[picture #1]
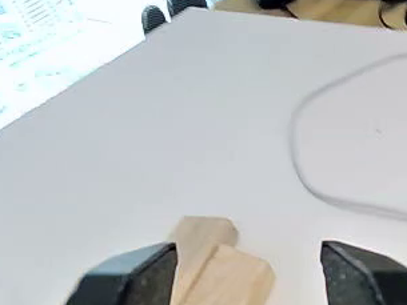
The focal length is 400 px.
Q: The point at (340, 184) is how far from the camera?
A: 27.1 centimetres
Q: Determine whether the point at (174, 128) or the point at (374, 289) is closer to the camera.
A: The point at (374, 289)
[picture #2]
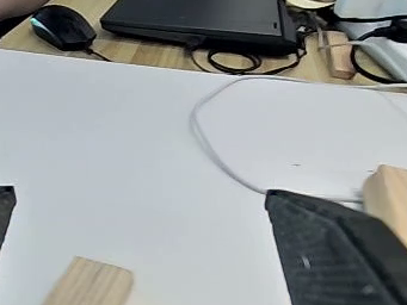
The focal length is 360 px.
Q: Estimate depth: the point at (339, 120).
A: 37.7 centimetres
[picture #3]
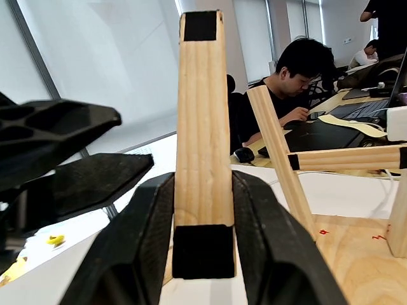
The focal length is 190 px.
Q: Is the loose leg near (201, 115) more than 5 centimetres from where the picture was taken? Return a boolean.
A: True
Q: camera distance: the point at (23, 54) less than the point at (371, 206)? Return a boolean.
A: False
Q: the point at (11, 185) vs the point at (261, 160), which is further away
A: The point at (261, 160)
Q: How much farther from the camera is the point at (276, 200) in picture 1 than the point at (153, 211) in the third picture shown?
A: 21.2 centimetres
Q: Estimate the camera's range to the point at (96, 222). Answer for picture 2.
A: 23.6 centimetres
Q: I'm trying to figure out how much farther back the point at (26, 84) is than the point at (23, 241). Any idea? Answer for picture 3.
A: 92.2 centimetres
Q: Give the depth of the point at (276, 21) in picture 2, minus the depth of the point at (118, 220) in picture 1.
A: 21.2 centimetres
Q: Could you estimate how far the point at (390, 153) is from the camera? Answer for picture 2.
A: 34.5 centimetres
